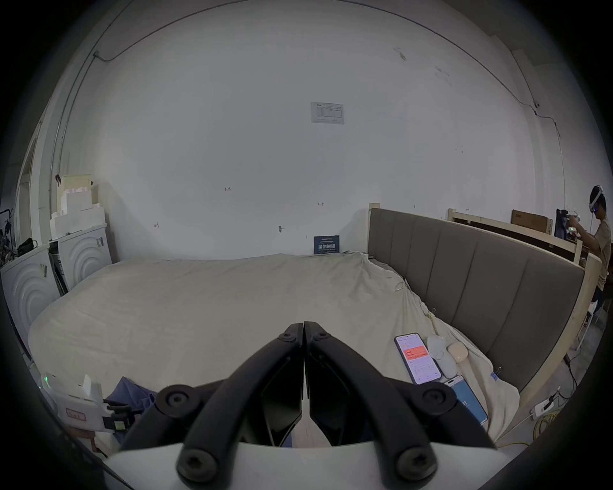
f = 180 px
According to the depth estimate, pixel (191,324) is 0.48 m from the camera.
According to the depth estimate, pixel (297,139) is 1.04 m from the camera.
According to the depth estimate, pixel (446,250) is 0.46 m from the camera.
